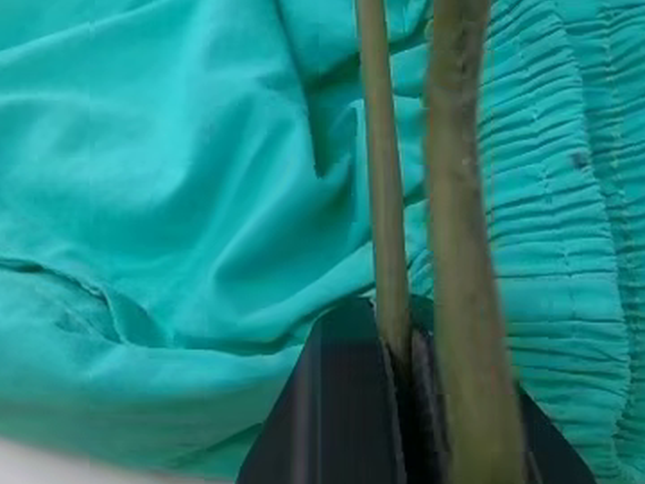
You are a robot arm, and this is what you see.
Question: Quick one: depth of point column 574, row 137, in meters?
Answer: 0.116 meters.

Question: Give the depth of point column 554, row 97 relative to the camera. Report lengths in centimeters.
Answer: 12.0 centimeters.

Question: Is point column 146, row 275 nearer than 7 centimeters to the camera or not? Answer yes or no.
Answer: No.

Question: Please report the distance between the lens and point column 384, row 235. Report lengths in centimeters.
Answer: 8.3 centimeters.

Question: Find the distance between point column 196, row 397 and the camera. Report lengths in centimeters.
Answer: 11.7 centimeters.

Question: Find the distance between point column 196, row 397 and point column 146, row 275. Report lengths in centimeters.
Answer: 3.9 centimeters.

